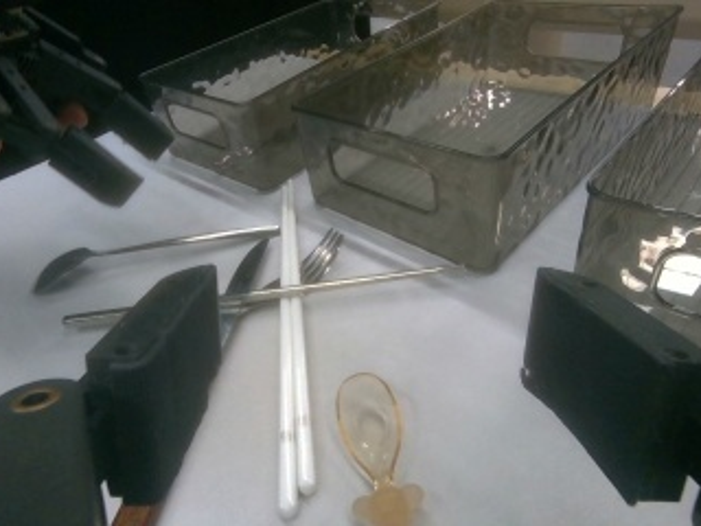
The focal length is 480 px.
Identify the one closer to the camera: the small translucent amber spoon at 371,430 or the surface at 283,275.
the small translucent amber spoon at 371,430
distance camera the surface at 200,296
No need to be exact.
3 in
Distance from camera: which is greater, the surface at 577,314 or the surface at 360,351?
the surface at 360,351
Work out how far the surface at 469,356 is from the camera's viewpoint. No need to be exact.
9 in
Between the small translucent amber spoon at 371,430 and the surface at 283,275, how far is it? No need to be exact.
5 in
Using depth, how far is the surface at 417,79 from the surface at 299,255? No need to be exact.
8 in
